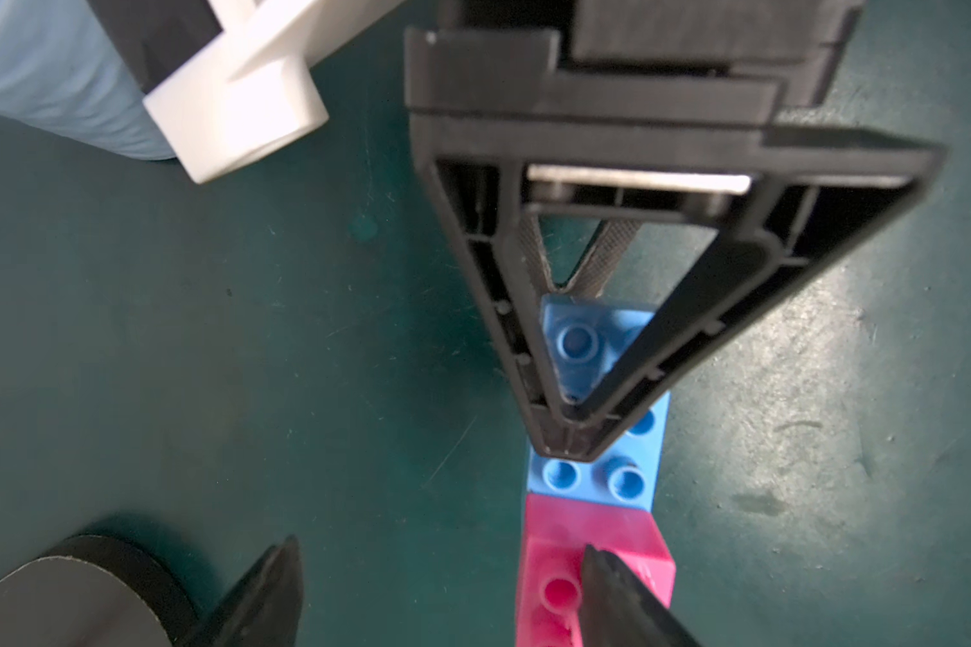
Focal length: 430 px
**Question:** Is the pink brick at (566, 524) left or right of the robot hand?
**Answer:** Right

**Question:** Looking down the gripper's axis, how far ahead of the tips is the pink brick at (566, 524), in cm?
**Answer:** Roughly 0.9 cm

